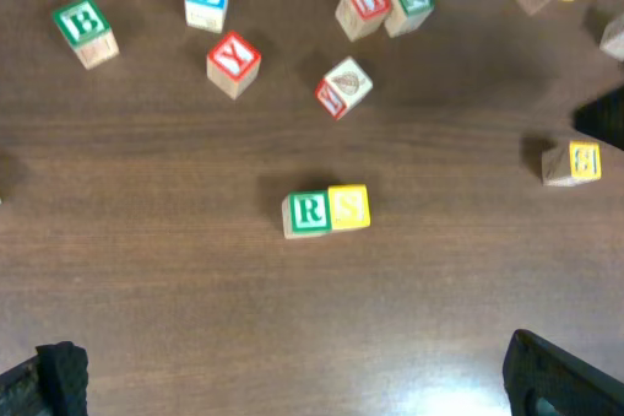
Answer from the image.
If you want to line up with the green-faced cube @ column 80, row 20, is it a left or a right move? Tell me briefly.
Answer: From what I can see, left.
Along the approach direction, how far is the green-faced cube @ column 80, row 20 past the fingertips? [inches] Tell me briefly.
Answer: Close to 10 inches.
How far apart are the jaw tips and the red-and-white cube @ column 235, row 57? [inches] Answer in a sentence.
Answer: The fingertips are 10 inches from the red-and-white cube @ column 235, row 57.
